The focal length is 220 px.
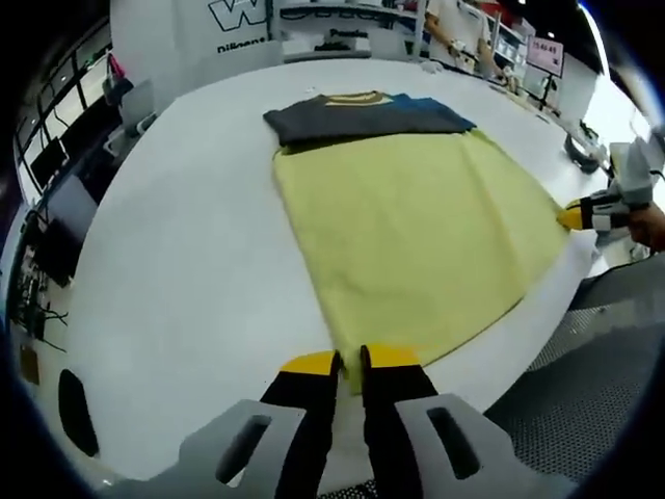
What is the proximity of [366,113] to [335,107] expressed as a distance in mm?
55

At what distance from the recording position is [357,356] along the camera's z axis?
4.75 inches

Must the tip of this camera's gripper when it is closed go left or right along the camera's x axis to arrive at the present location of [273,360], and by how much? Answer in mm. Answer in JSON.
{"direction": "left", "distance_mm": 36}

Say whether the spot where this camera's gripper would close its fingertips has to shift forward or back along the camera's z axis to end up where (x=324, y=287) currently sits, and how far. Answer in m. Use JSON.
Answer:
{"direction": "forward", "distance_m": 0.021}

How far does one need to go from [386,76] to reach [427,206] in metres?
0.601

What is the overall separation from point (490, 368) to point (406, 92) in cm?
55.8

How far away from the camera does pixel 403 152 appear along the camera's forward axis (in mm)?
239

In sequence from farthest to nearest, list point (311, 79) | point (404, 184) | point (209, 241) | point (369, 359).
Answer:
point (311, 79) → point (404, 184) → point (209, 241) → point (369, 359)

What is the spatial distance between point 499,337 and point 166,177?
0.411 meters

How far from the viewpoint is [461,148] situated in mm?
259

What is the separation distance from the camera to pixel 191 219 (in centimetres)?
18.1

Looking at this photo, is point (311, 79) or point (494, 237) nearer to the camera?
point (494, 237)

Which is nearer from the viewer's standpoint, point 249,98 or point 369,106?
point 369,106

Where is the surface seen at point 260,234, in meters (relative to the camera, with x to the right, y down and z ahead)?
(-0.063, -0.012, 0.170)

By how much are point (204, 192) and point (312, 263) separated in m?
0.153

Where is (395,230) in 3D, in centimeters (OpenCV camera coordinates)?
(4.6, -1.6, 17.2)

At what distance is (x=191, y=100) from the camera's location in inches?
19.60

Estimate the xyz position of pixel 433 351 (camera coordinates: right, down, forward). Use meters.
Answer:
(0.061, 0.065, 0.120)

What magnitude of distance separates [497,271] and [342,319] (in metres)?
0.136

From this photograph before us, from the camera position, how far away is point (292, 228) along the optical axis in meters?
0.174

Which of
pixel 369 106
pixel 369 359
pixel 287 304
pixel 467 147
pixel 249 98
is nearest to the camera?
pixel 369 359

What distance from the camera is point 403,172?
8.50 inches

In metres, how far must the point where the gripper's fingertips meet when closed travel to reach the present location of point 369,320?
0.025

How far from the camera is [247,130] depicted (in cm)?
28.1

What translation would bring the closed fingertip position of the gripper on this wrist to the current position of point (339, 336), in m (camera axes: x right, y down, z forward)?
(0.003, 0.002, 0.003)

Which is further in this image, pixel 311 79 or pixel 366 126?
pixel 311 79

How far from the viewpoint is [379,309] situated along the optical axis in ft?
0.450
